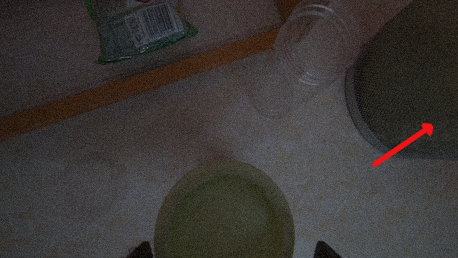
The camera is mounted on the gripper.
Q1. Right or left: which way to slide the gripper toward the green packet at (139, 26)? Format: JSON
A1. {"result": "left"}

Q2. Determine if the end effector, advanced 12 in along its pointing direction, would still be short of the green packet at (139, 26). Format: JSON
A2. {"result": false}

